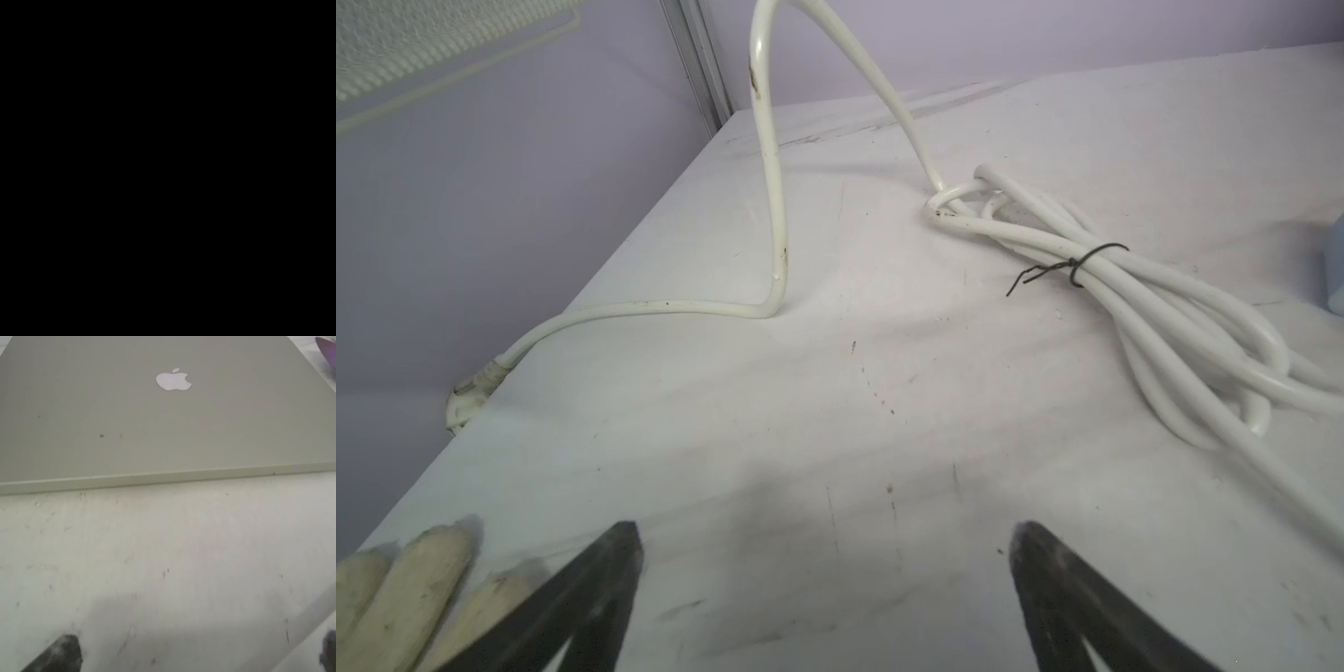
**Report the depth difference of pixel <65, 398> with respect to pixel <125, 582>. [cm] Roughly is fine. Reply in plain English.**
Relative to pixel <125, 582>, pixel <65, 398> is further back by 8 centimetres.

**How far away from the viewer does the closed silver laptop located at <153, 425> sit (cm)? Roughly is fine. Reply in plain English.**
Relative to the camera, the closed silver laptop located at <153, 425> sits at a depth of 20 centimetres.

**Which one is farther, camera-wise: pixel <162, 545> or pixel <150, 632>? Reply in plain English.**
Out of pixel <162, 545> and pixel <150, 632>, the one further from the camera is pixel <162, 545>.

**Pixel <264, 609> — depth (cm)? Roughly is fine. Reply in plain English.**
In camera coordinates, pixel <264, 609> has a depth of 12 centimetres.

**Please report the distance between the lens and pixel <318, 386>. [cm] Roughly is fine. Reply in plain English.**
Pixel <318, 386> lies at roughly 24 centimetres from the camera.

**how far is pixel <264, 609> from the closed silver laptop located at <153, 425> in real life
[cm] Roughly is fine. Reply in plain English.**
A straight line from the closed silver laptop located at <153, 425> to pixel <264, 609> would be 14 centimetres long.

**distance camera pixel <39, 367>
[cm] Roughly is fine. Reply in plain English.**
The camera sees pixel <39, 367> at a depth of 25 centimetres.

